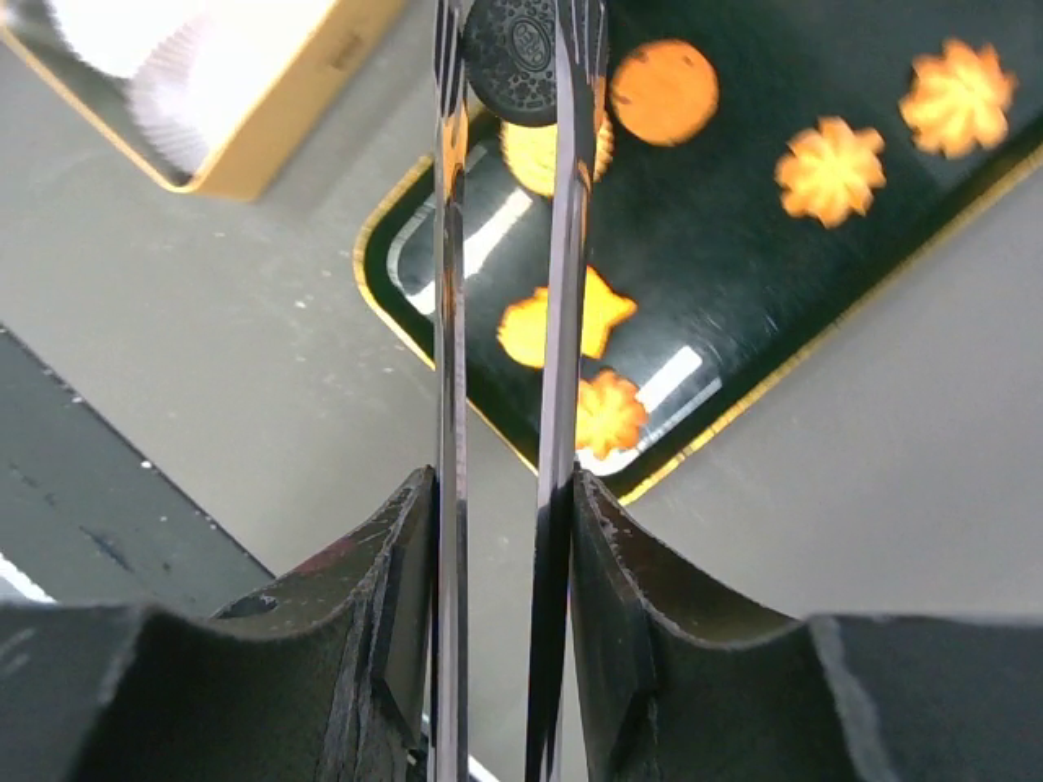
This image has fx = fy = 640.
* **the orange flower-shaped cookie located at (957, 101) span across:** 3.9 cm
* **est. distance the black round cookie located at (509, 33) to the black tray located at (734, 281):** 19.4 cm
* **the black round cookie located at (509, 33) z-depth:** 13.9 cm
